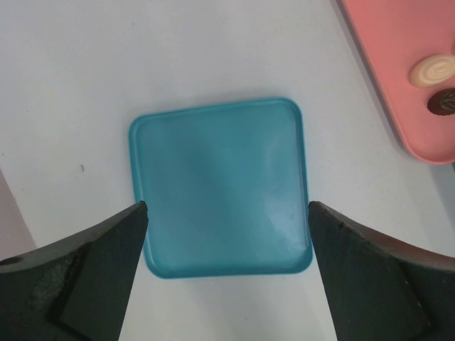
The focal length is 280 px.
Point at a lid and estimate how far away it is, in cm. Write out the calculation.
Pixel: (220, 185)
Endpoints: (135, 197), (307, 183)
Size in pixels = √((307 − 135)² + (197 − 183)²) = 173 px
Physical size ≈ 18.9 cm
Depth = focal length × physical size ÷ size in pixels = 280 × 18.9 ÷ 173 = 30.6 cm
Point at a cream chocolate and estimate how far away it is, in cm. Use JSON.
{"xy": [434, 69], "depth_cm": 24.8}
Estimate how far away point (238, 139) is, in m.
0.29
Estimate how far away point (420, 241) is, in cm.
28.4
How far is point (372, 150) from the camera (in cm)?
27.8
